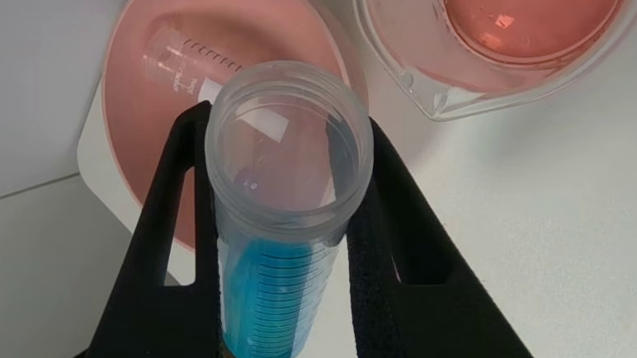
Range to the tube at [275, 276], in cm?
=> Approximately 11.5 centimetres.
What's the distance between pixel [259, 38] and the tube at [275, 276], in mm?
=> approx 209 millimetres
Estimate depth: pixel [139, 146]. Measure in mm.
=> Maybe 298 millimetres.
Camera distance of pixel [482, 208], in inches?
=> 11.3 inches or so.
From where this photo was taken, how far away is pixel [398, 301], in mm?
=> The camera is 79 millimetres from pixel [398, 301].
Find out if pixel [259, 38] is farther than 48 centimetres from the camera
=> no
